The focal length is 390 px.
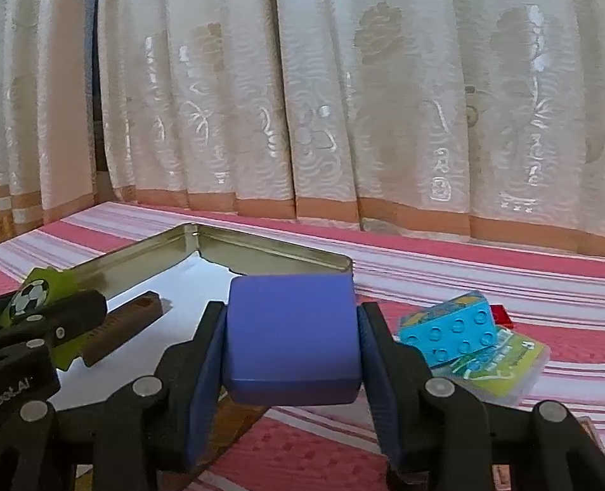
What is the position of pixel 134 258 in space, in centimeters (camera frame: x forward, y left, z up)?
(35.2, 16.1, -1.4)

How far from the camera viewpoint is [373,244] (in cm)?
47.7

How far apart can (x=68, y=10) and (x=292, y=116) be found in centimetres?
45.4

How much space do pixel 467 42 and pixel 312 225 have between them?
32.1 centimetres

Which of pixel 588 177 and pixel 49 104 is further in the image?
pixel 49 104

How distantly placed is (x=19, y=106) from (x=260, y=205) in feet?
1.902

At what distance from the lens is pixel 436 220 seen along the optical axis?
0.483 metres

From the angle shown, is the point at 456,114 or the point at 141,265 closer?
the point at 141,265

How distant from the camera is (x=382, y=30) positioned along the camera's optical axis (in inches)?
16.69

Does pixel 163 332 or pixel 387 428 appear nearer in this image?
pixel 387 428

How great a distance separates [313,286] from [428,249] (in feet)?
1.213

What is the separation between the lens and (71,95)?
1.831 ft

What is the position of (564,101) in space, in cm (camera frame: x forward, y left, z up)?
(36.0, -31.1, 16.1)

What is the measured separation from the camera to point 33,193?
69.5 cm

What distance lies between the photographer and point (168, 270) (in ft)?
1.276

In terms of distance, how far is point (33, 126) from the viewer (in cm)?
65.2

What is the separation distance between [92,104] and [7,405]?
72.4cm

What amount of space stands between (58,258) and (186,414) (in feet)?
1.530

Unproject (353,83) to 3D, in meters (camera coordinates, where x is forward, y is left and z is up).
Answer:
(0.477, -0.068, 0.211)

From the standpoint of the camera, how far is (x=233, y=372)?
10.2 cm

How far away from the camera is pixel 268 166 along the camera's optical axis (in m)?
0.539

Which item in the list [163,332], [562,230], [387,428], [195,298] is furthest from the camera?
[562,230]

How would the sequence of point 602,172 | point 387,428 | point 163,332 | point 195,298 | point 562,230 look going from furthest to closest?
point 562,230 > point 602,172 > point 195,298 > point 163,332 > point 387,428
